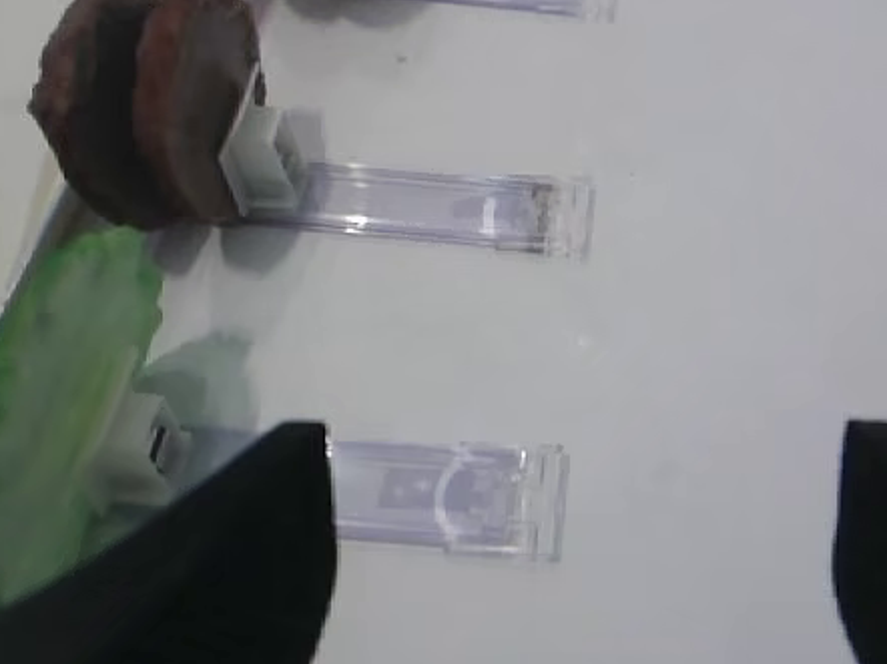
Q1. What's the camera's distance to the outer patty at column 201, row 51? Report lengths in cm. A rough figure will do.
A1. 34 cm

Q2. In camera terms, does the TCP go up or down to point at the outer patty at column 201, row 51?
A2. up

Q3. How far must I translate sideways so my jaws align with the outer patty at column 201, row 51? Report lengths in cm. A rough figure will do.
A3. 13 cm left

